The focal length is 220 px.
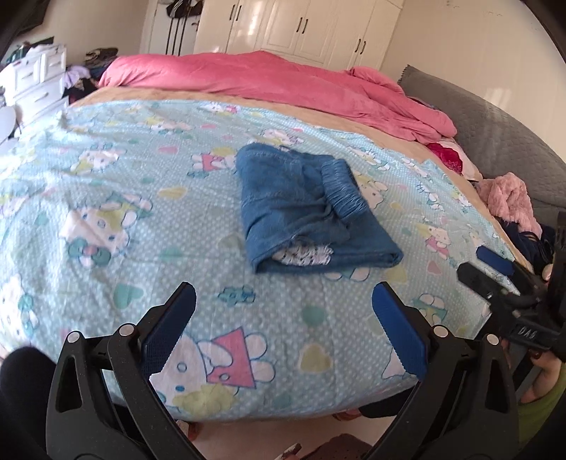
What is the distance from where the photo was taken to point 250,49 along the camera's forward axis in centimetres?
192.1

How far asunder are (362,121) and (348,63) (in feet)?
7.04

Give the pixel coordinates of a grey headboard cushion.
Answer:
(495, 131)

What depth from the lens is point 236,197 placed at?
10.23 inches

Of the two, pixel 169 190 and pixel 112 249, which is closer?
pixel 112 249

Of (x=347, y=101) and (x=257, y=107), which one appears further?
(x=347, y=101)

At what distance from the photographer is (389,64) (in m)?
2.00

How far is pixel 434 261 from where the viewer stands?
26.2 cm

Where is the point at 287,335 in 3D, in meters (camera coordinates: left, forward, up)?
(-0.004, 0.158, -0.087)

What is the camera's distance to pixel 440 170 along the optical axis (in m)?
0.62

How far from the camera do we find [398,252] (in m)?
0.23

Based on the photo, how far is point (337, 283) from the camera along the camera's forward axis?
0.20 meters

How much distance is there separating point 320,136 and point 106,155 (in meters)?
0.45

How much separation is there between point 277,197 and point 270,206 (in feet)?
0.06

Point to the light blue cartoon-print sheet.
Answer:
(117, 198)

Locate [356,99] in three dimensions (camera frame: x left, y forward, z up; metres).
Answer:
(-0.319, 0.793, 0.547)

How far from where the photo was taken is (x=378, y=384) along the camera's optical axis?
0.15m

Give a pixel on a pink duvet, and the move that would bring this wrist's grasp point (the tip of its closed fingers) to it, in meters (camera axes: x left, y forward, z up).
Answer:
(269, 85), offset (0.046, 0.515, 0.523)

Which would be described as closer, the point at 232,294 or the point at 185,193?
the point at 232,294

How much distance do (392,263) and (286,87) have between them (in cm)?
70.0
